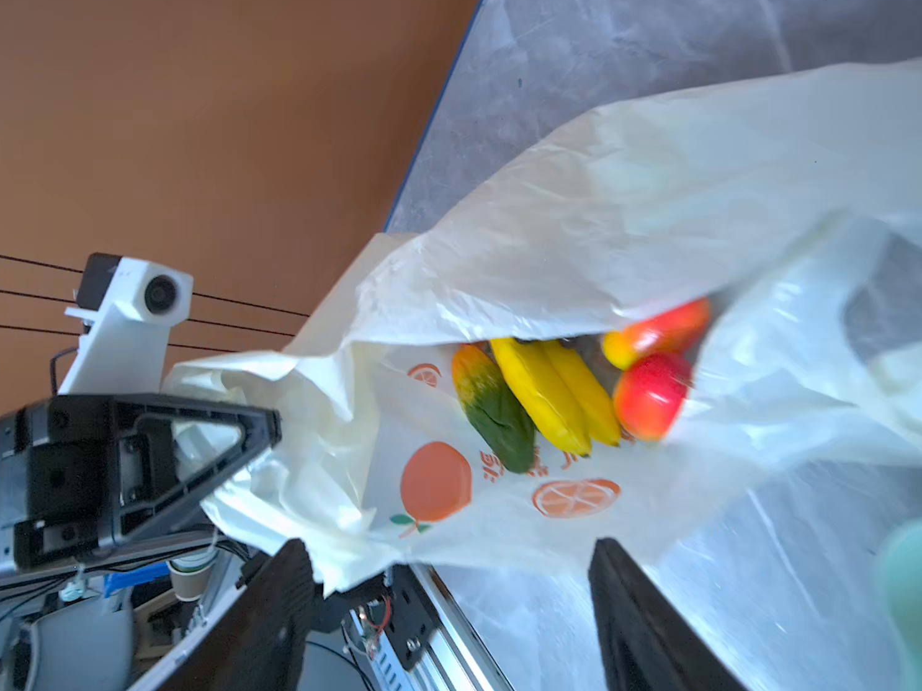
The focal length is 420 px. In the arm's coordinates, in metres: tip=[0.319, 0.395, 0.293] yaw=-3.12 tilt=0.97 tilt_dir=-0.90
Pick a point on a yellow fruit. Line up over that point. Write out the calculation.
Yellow fruit: at (546, 399)
Spot straight below the gripper: (682, 481)
Offset right in the image ~ -0.088 m
Offset up in the image ~ 0.049 m
Image right, in the arm's axes = (cos(yaw), sin(yaw)) = (cos(-3.12), sin(-3.12)) = (-1.000, -0.022)
Image up, in the arm's axes = (-sin(yaw), cos(yaw)) = (0.022, -1.000)
Move = offset right * image right + offset up * image up = -0.088 * (-1.000, -0.022) + 0.049 * (0.022, -1.000) = (0.089, -0.047) m
New position = tip + move = (0.319, 0.395) + (0.089, -0.047) = (0.408, 0.348) m
Length of the move = sqrt(0.089**2 + (-0.047)**2) = 0.101 m
Already lined up (within 0.02 m)? 0.101 >= 0.02, so no
